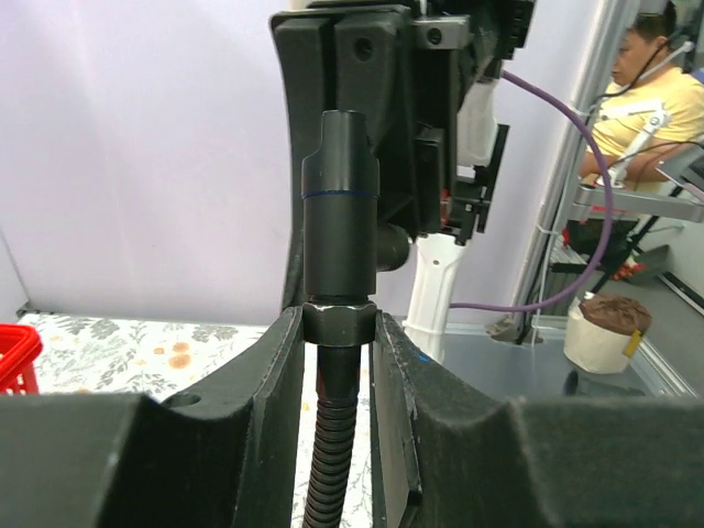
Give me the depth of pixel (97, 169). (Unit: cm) 77.2
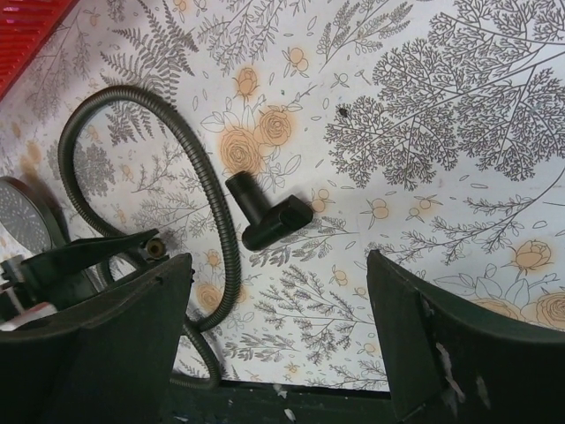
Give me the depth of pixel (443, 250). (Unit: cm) 23.0
